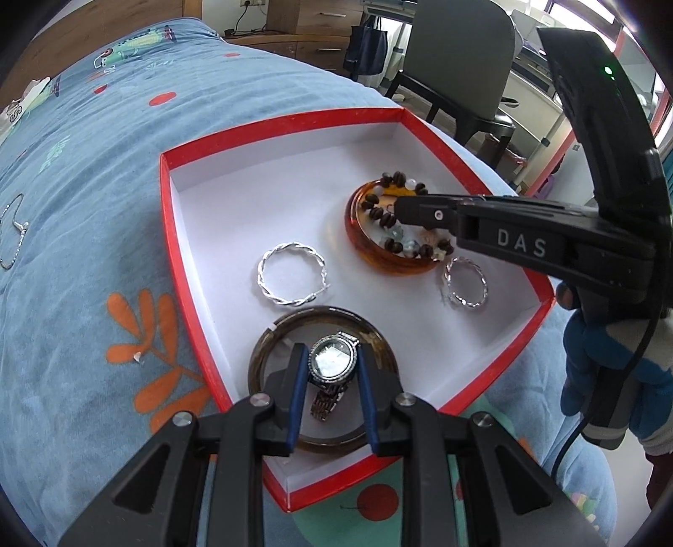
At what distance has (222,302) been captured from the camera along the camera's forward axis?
0.13m

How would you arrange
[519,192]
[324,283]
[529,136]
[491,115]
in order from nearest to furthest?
[324,283]
[491,115]
[529,136]
[519,192]

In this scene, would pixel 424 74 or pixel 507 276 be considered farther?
pixel 424 74

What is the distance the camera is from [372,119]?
0.18 meters

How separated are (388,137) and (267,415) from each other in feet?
0.76

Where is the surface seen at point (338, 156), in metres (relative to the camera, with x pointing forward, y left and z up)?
(0.195, -0.004, 0.104)

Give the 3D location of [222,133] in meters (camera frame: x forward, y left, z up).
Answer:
(0.138, 0.073, 0.098)

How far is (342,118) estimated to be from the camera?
174mm

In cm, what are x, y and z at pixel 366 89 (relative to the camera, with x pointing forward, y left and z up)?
(32.2, -5.3, 30.5)

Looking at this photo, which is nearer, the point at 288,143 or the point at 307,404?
the point at 307,404

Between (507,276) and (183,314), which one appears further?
(507,276)

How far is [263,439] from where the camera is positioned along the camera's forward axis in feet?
0.21

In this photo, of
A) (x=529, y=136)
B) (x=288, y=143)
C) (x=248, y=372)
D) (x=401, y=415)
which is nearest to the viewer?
(x=401, y=415)

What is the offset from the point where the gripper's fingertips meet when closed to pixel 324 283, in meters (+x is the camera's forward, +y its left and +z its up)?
(0.015, 0.005, 0.035)

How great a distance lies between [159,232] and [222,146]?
0.234 ft

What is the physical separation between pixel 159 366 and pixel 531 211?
170 millimetres

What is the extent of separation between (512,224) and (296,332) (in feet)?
0.36

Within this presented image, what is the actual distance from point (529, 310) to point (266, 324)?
178mm

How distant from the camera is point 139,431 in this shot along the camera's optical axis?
8.6 cm

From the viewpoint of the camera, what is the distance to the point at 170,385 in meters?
0.10

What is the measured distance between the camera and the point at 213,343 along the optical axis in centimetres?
11.3

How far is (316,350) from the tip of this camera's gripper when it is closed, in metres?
0.02

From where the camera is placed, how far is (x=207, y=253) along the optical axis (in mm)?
141

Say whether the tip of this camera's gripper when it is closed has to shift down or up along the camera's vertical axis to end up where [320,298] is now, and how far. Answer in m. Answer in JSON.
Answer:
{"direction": "up", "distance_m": 0.026}

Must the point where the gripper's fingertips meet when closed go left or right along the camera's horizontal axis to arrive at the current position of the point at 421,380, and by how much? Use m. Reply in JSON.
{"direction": "right", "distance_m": 0.049}

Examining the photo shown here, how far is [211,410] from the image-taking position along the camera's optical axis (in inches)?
4.03
